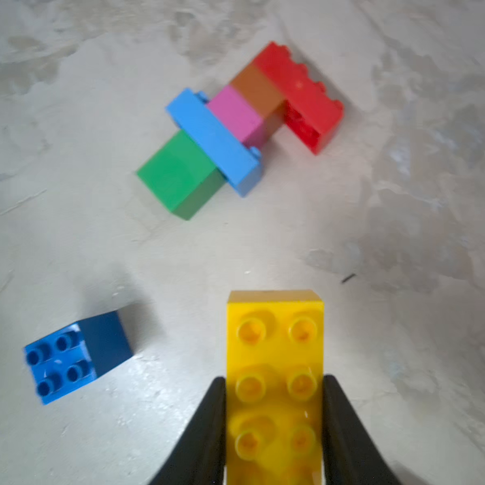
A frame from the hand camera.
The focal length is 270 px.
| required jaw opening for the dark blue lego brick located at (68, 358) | 3.2 cm |
